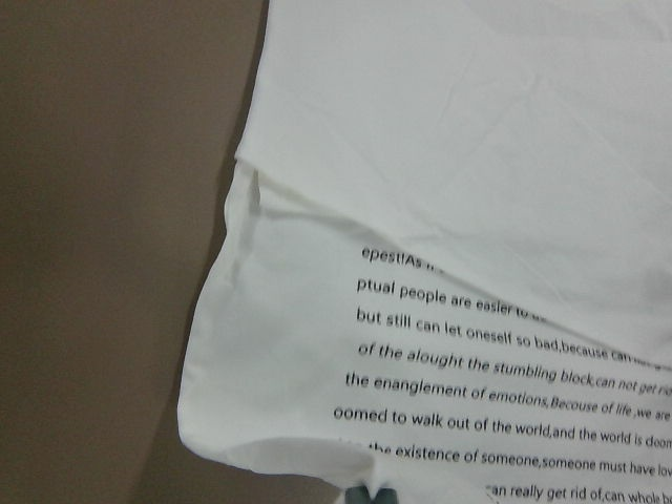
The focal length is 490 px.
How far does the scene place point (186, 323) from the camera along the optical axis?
28.4 cm

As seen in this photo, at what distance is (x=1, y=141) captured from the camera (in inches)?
10.93

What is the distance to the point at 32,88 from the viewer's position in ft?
0.939

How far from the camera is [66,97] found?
0.950 feet

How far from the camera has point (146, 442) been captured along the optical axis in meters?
0.278

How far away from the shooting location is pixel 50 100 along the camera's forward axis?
0.943 feet

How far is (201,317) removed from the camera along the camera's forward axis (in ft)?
0.937

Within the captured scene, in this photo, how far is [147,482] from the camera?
0.911ft

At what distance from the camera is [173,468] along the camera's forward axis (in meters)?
0.280
